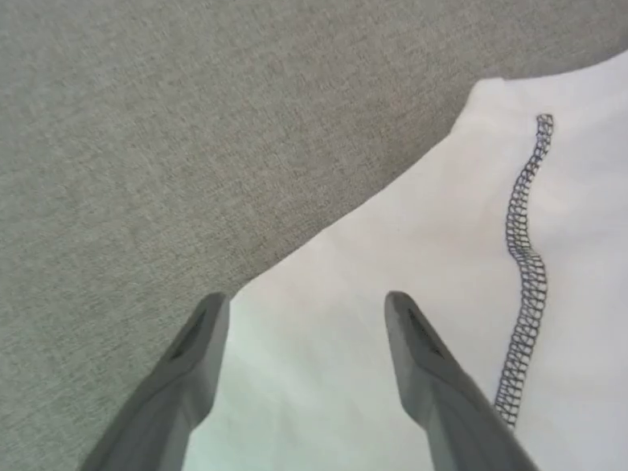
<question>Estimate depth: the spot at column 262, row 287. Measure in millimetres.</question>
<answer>127</answer>
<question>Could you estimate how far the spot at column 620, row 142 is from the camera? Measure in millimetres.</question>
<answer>144</answer>
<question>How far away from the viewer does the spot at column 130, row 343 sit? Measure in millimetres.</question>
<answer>124</answer>
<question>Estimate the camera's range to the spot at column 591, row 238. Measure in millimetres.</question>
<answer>136</answer>
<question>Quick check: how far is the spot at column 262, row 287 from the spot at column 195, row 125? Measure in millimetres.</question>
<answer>59</answer>
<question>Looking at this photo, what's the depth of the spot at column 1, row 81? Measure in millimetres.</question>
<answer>135</answer>
